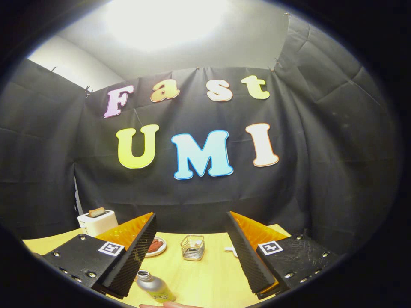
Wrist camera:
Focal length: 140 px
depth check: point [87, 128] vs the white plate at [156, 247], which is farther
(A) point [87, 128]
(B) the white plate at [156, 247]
(A) point [87, 128]
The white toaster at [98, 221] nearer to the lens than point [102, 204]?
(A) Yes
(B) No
(A) Yes
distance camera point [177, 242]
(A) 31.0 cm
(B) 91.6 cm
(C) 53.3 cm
(C) 53.3 cm
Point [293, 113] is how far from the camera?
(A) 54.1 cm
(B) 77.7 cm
(B) 77.7 cm
